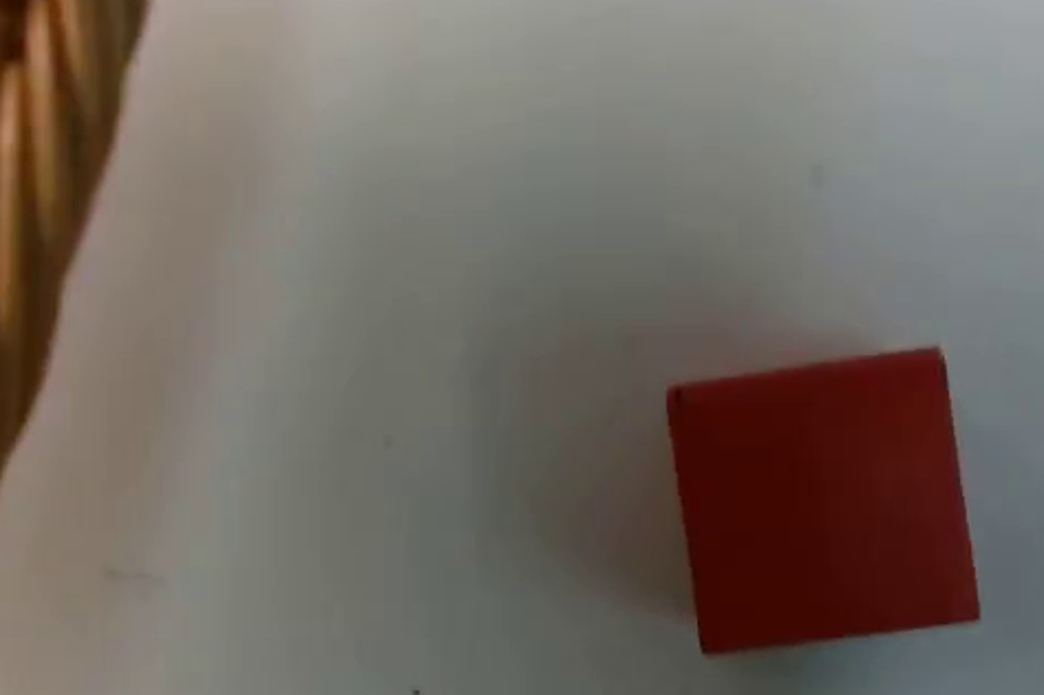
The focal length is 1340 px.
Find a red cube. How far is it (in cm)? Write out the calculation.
Location: (819, 471)
Endpoints: (686, 522), (959, 483)
Size in pixels = √((959 - 686)² + (522 - 483)²) = 276 px
Physical size ≈ 4.5 cm
Distance = focal length · physical size / size in pixels = 1340 · 4.5 / 276 = 21.8 cm
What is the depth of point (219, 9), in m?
0.284
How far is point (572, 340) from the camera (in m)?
0.279
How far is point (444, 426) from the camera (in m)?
0.281
